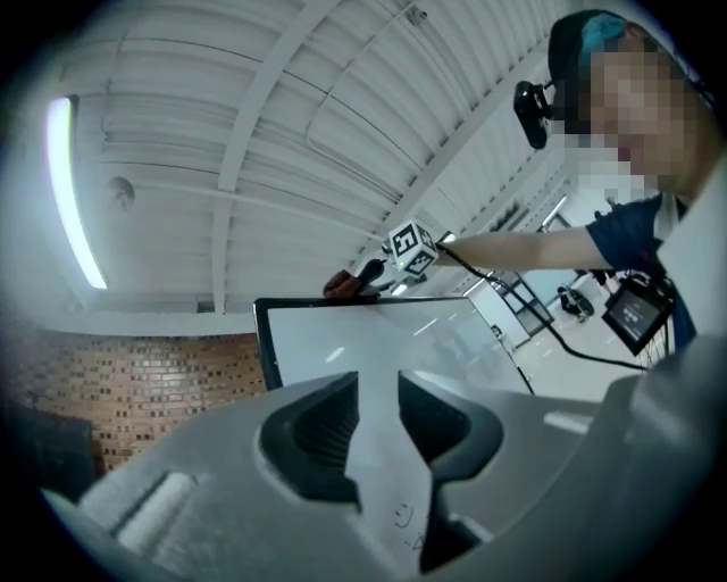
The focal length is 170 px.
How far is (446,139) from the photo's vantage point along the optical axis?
1218 millimetres

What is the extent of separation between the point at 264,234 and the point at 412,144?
4.850 ft

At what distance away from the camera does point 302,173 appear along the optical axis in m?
1.048

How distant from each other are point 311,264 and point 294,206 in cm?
69.5

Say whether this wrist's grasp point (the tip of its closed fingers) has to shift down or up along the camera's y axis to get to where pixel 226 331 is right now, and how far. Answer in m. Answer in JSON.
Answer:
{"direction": "down", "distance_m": 0.360}

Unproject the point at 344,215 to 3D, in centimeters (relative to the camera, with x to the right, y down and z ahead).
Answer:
(-24.6, -68.5, 150.3)

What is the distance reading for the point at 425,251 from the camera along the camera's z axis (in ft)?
0.891

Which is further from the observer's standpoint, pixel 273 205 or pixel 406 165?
pixel 406 165

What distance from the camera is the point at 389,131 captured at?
1023 mm

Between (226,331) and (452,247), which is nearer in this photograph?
(452,247)

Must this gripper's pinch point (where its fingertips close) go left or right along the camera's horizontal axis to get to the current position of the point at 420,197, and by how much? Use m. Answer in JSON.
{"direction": "right", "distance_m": 0.459}

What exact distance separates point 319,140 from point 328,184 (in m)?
0.344

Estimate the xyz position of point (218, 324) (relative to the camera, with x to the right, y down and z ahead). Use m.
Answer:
(-1.507, 0.347, 1.350)

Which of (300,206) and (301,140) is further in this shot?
(300,206)

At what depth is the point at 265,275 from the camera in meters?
1.608

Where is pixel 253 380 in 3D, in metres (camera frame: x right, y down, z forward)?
(-1.042, 0.807, 1.245)

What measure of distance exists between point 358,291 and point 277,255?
146.1 cm

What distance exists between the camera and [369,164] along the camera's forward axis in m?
1.206

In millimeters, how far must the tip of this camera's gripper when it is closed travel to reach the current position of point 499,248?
330

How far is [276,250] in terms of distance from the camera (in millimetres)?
1463

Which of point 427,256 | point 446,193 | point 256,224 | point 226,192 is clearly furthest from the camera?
point 446,193

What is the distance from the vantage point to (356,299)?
0.393 m

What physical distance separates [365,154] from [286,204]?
71.9 centimetres

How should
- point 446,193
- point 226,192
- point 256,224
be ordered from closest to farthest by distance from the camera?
point 226,192
point 256,224
point 446,193

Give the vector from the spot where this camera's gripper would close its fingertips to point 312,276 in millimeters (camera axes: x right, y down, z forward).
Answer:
(-690, -201, 1833)

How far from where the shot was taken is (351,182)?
4.176 ft

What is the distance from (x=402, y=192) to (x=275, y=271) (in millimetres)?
1516
